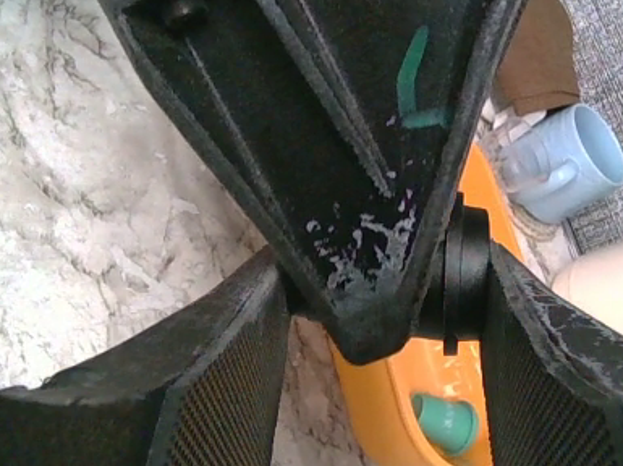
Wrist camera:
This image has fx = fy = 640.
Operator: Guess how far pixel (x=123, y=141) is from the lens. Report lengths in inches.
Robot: 14.9
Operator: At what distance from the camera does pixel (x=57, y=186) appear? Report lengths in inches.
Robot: 13.6
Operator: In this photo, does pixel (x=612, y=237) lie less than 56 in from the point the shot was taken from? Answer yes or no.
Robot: yes
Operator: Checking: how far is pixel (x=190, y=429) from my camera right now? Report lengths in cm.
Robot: 8.1
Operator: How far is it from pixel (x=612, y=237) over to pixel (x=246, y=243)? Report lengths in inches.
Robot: 19.0
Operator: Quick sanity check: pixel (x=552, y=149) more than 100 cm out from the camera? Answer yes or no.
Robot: no
